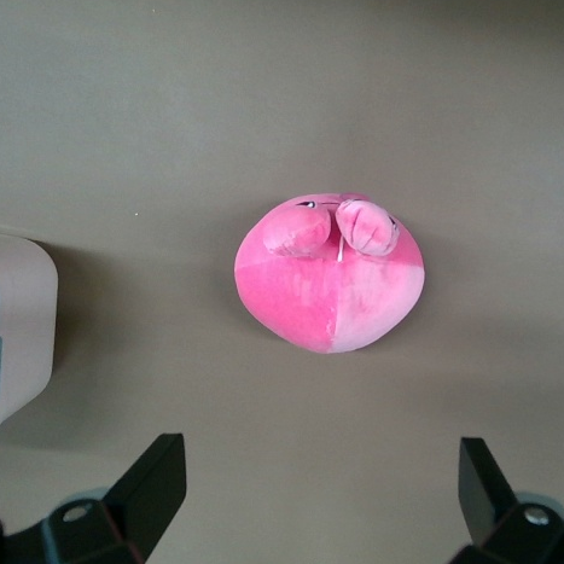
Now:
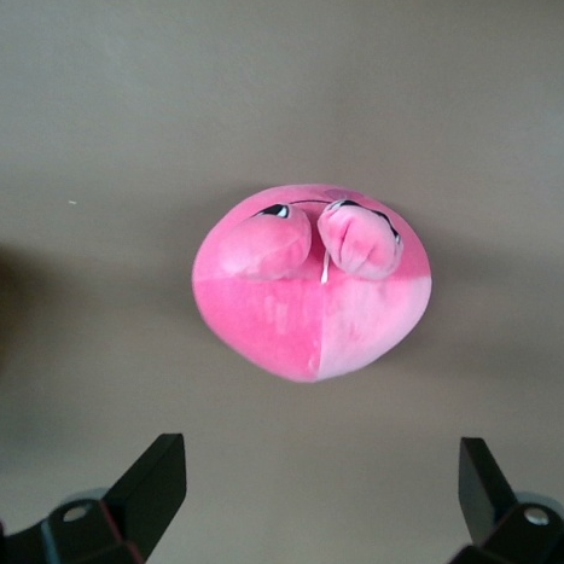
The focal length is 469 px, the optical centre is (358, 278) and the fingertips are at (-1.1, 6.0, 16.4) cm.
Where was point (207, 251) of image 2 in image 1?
[248, 242]
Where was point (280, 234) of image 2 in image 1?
[310, 217]
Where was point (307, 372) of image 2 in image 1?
[325, 337]
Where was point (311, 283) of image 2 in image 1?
[329, 262]
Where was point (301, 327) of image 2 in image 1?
[321, 298]
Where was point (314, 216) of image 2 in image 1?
[332, 211]
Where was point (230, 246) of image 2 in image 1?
[272, 227]
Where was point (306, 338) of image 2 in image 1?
[325, 307]
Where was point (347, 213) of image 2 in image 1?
[357, 204]
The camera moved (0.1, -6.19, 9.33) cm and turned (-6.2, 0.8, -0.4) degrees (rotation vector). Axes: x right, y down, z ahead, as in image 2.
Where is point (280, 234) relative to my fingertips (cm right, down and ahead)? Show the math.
In image 1: (310, 217)
Lens distortion: small
Corrected for the turn = (310, 217) rotated by (6.2, -0.8, 0.4) degrees = (303, 164)
Parallax in y = 164 - 234 = -70 px
Pixels from centre = 164 - 278 = -114 px
Depth = (focal length * move down - pixels from centre * move ahead) / parallax = (469 * (-6.19) - (-114) * 9.33) / (-70) = (-2903.11 - (-1063.62)) / (-70) = -1839.49 / (-70) = 26.3 cm
Right of the camera = (x - centre x) * depth / focal length = (280 - 358) * 26.3 / 469 = -4.4 cm
Down from the camera = (y - centre y) * depth / focal length = (234 - 278) * 26.3 / 469 = -2.5 cm
From the fingertips = (right, down, depth) - fingertips = (-4.4, -2.5, 26.3) - (-1.1, 6.0, 16.4) = (-3.3, -8.5, 9.9) cm
If I closed now, would that point be between the fingertips? no
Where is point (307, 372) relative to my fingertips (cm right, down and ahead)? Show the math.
In image 1: (325, 337)
Lens distortion: small
Corrected for the turn = (325, 337) rotated by (6.2, -0.8, 0.4) degrees = (318, 286)
Parallax in y = 286 - 372 = -86 px
Pixels from centre = 286 - 278 = 8 px
Depth = (focal length * move down - pixels from centre * move ahead) / parallax = (469 * (-6.19) - 8 * 9.33) / (-86) = (-2903.11 - 74.64) / (-86) = -2977.75 / (-86) = 34.6 cm
Right of the camera = (x - centre x) * depth / focal length = (307 - 358) * 34.6 / 469 = -3.8 cm
Down from the camera = (y - centre y) * depth / focal length = (372 - 278) * 34.6 / 469 = 6.9 cm
From the fingertips = (right, down, depth) - fingertips = (-3.8, 6.9, 34.6) - (-1.1, 6.0, 16.4) = (-2.7, 0.9, 18.2) cm
If I closed now, would that point be between the fingertips? no
